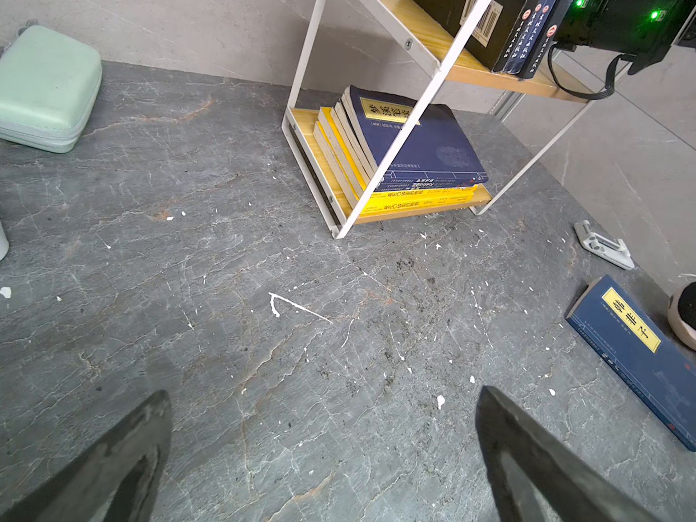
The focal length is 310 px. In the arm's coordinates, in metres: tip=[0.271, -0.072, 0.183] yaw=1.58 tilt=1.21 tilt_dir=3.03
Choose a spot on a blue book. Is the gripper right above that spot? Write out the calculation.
Blue book: pixel (437, 160)
Where the gripper would land: (251, 480)
Gap right in the picture ≈ 0.179 m
Gap up in the picture ≈ 0.300 m
Picture right, in the arm's axes = (cos(yaw), sin(yaw)) = (cos(1.58), sin(1.58)) = (-0.009, 1.000)
Picture up, in the arm's axes = (-sin(yaw), cos(yaw)) = (-1.000, -0.009)
Move = gap right · picture right + gap up · picture up = 0.179 · (-0.009, 1.000) + 0.300 · (-1.000, -0.009) = (-0.302, 0.176) m
New position = tip + move = (0.271, -0.072) + (-0.302, 0.176) = (-0.031, 0.104) m
Length of the move = √((-0.302)² + 0.176²) = 0.350 m
Lined up (within 0.02 m)? 0.350 ≥ 0.02, so no
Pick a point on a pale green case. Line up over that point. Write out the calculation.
Pale green case: pixel (32, 99)
Where the gripper would land: (251, 480)
Gap right in the picture ≈ -0.250 m
Gap up in the picture ≈ 0.258 m
Picture right, in the arm's axes = (cos(yaw), sin(yaw)) = (cos(1.58), sin(1.58)) = (-0.009, 1.000)
Picture up, in the arm's axes = (-sin(yaw), cos(yaw)) = (-1.000, -0.009)
Move = gap right · picture right + gap up · picture up = -0.250 · (-0.009, 1.000) + 0.258 · (-1.000, -0.009) = (-0.256, -0.252) m
New position = tip + move = (0.271, -0.072) + (-0.256, -0.252) = (0.015, -0.324) m
Length of the move = √((-0.256)² + (-0.252)²) = 0.359 m
Lined up to begin with (within 0.02 m)? 0.359 ≥ 0.02, so no
